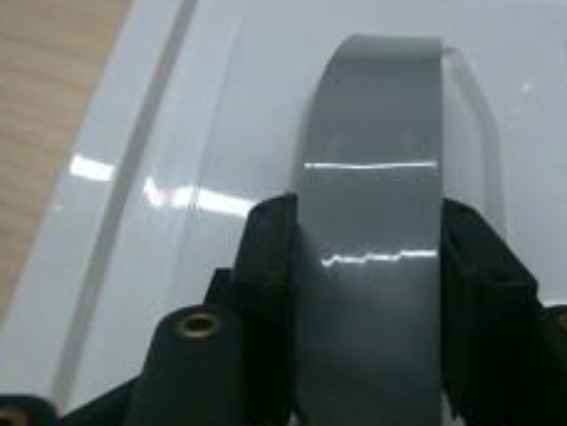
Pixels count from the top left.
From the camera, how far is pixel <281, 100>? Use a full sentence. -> From the viewpoint of this photo, pixel <281, 100> is 0.183 metres away.
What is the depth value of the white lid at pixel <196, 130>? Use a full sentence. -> The distance from the camera to the white lid at pixel <196, 130> is 0.179 metres.
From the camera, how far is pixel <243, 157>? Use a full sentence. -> Pixel <243, 157> appears at a camera distance of 0.174 metres.
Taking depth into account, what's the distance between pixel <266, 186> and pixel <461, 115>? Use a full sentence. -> Pixel <266, 186> and pixel <461, 115> are 0.070 metres apart.
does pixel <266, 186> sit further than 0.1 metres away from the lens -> Yes
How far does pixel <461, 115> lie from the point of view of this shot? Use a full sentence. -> Relative to the camera, pixel <461, 115> sits at a depth of 0.177 metres.
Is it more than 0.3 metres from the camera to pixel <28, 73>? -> No
